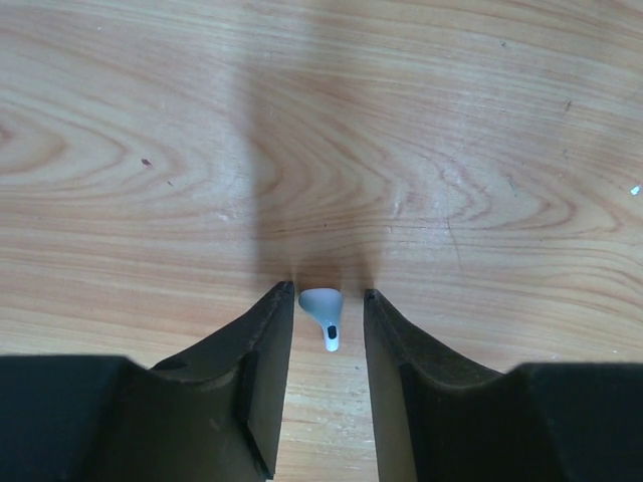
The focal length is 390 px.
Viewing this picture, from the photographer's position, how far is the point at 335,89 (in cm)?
11.3

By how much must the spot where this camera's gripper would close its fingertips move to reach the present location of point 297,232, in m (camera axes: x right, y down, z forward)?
(-0.010, -0.023, -0.012)

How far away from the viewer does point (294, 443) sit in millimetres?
203

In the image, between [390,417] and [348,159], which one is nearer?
[390,417]

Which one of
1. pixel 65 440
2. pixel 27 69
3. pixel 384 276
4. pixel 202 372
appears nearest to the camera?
pixel 65 440

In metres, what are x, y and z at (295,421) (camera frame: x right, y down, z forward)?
(-0.016, 0.087, 0.193)

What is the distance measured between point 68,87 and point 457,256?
136 mm

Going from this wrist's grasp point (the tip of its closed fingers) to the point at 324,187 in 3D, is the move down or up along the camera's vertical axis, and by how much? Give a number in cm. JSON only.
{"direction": "up", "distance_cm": 3.7}

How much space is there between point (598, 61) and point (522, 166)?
0.110ft

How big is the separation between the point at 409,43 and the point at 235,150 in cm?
5.9

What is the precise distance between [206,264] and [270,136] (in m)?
0.055

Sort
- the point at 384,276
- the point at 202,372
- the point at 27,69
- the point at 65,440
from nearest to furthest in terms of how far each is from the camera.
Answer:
1. the point at 65,440
2. the point at 202,372
3. the point at 27,69
4. the point at 384,276

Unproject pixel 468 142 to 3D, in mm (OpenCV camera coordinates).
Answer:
(44, -32, 121)

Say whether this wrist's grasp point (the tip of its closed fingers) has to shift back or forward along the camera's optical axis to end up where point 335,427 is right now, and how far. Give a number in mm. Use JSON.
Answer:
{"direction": "forward", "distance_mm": 46}

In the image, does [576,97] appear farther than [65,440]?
Yes

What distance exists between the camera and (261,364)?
0.084 meters

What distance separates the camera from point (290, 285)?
0.469 feet

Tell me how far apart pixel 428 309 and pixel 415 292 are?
0.011 m

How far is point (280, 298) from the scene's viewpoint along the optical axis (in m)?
0.125

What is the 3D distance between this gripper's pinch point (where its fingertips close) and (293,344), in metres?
0.032

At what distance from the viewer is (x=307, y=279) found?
14.8 centimetres

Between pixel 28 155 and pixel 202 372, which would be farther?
pixel 28 155

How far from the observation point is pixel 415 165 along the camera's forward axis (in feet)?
0.410

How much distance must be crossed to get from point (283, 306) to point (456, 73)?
0.085m

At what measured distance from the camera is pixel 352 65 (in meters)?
0.110

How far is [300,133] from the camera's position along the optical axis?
4.71 inches

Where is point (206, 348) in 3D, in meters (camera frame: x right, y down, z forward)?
(-0.026, 0.022, 0.084)
